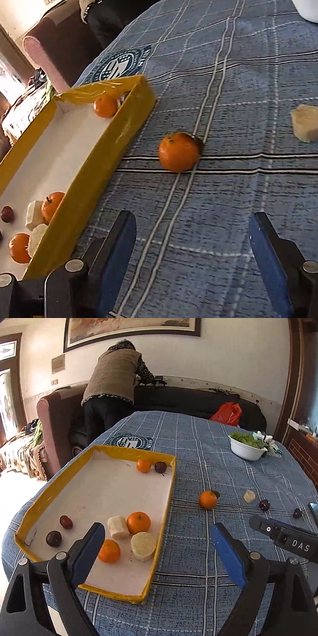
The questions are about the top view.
Input: The tangerine at (179, 151) to the yellow-rimmed tray at (117, 138), how far?
Output: 3 inches
Input: Would the tangerine at (179, 151) make it through a 0.68 inches-wide passage?
Output: no
